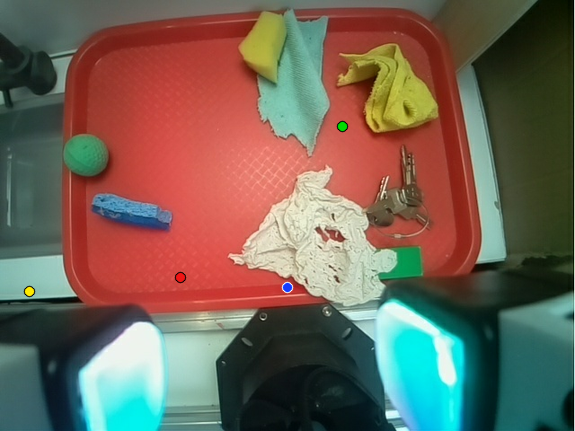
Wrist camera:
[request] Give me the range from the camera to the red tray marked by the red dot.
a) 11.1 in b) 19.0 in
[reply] a) 11.1 in
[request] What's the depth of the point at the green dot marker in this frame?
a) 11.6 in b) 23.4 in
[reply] a) 11.6 in
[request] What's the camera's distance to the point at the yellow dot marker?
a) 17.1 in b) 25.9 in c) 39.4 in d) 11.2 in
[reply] d) 11.2 in
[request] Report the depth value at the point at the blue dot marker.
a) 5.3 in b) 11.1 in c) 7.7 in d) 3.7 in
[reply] b) 11.1 in
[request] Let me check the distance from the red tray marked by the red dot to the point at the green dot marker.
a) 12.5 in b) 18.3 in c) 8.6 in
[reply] c) 8.6 in
